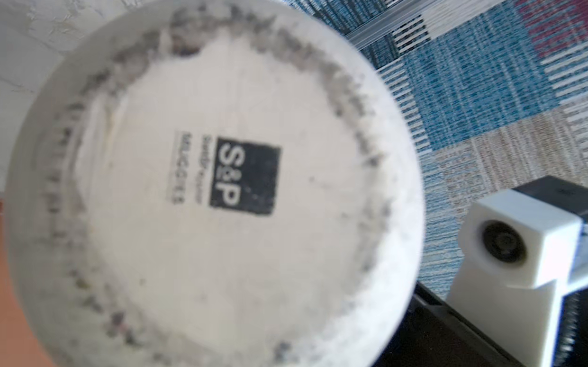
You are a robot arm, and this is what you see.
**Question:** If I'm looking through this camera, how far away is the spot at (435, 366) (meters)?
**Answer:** 0.196 meters

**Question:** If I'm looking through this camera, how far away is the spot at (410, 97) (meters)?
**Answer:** 0.793 meters

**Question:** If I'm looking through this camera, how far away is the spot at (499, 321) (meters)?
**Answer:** 0.195 meters

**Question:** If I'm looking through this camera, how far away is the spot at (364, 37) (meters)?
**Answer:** 0.838 meters

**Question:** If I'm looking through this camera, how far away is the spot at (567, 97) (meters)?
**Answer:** 0.679 meters

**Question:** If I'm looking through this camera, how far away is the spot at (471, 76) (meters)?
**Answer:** 0.746 meters

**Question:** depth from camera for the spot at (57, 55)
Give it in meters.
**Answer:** 0.293 meters

